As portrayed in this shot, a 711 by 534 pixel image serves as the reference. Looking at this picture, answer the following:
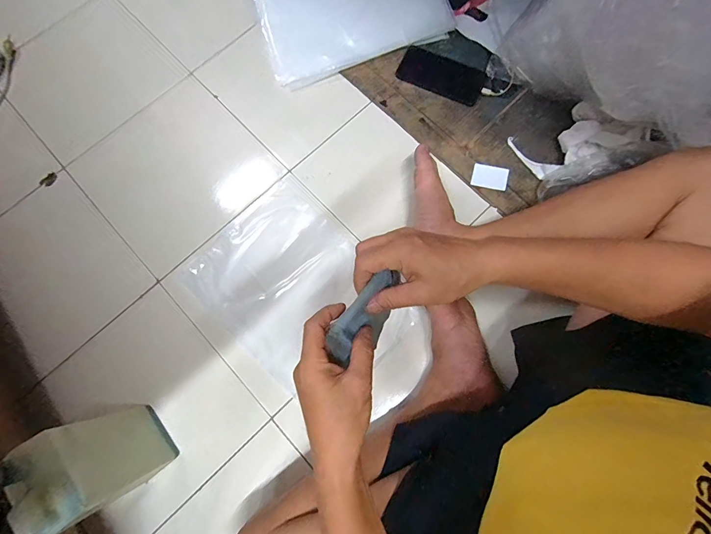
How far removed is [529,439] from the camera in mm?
362

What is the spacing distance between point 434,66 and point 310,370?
63.4cm

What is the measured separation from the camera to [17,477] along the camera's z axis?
0.36 metres

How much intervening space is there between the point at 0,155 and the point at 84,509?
2.514 ft

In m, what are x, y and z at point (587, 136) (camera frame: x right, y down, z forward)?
(0.391, -0.219, 0.594)

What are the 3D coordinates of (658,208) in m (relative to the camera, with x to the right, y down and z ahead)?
(0.372, -0.071, 0.432)

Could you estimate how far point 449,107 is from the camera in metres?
0.67

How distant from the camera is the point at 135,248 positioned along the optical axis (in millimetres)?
637

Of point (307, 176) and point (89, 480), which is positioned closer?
point (89, 480)

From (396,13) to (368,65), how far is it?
0.15 meters

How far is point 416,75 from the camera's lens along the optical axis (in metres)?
0.68

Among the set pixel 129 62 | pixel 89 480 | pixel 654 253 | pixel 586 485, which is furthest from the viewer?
pixel 129 62

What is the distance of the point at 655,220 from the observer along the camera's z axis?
0.44m

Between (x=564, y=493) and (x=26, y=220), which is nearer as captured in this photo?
(x=564, y=493)

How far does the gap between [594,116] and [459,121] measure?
220 millimetres

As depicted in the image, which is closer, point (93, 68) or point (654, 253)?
point (654, 253)

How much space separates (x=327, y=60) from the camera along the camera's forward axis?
702 mm

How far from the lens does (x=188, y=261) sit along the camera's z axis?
2.017ft

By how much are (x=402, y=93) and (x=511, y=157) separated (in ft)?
0.79

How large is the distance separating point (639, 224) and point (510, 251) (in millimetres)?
263

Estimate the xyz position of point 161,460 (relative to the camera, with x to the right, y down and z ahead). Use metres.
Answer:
(-0.277, 0.276, 0.503)

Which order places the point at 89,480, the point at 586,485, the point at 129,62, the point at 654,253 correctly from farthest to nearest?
the point at 129,62 → the point at 89,480 → the point at 654,253 → the point at 586,485

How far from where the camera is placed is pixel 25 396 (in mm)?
507
